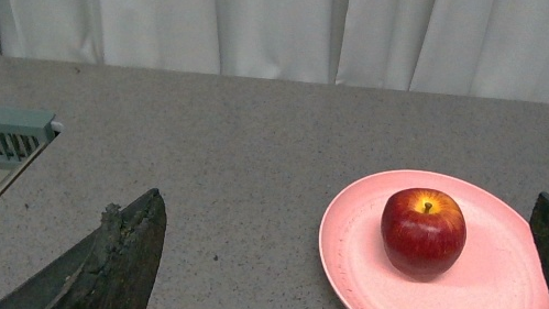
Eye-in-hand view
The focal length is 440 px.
Give me the width of the apple, please.
=> Somewhere near 2.9 inches.
what is distance between the apple at pixel (424, 232) and the plate at pixel (482, 306)
=> About 3.7 inches apart.
